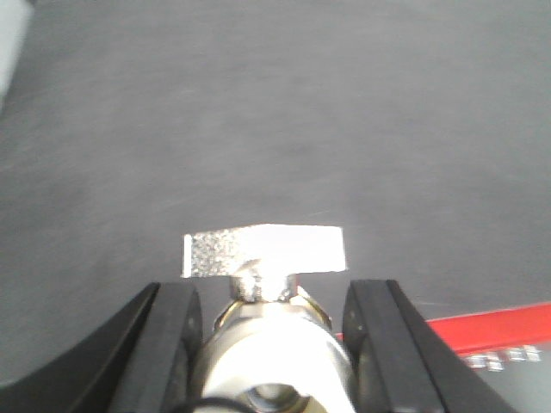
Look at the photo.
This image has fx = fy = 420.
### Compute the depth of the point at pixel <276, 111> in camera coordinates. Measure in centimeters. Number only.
55.0

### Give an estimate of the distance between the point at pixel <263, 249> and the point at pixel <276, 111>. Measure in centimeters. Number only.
45.3

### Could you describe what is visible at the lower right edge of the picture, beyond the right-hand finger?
It is a bright red strip-like object with small shiny metallic pieces along its lower edge.

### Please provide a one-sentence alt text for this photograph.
A shiny metallic object with a flat top piece sits between two black gripper fingers above a dark grey surface.

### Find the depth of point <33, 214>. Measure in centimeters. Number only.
47.5

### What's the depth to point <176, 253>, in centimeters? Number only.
44.4

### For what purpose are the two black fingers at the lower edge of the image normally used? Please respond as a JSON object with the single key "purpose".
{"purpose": "grasping and holding objects"}

